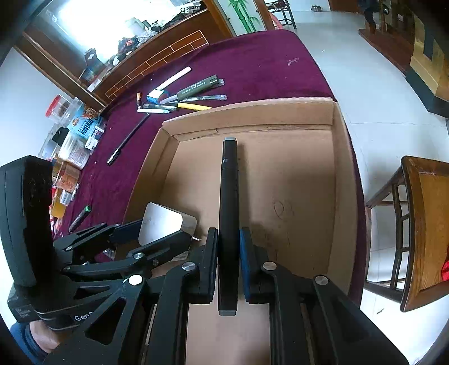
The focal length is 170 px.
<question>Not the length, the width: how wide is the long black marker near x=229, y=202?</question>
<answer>1.5 cm wide.</answer>
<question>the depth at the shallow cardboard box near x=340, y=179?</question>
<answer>11.1 cm from the camera.</answer>
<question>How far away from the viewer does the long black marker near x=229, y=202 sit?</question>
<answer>Around 12.9 cm.</answer>
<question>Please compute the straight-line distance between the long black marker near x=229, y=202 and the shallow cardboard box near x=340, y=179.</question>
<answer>Roughly 8.9 cm in a straight line.</answer>
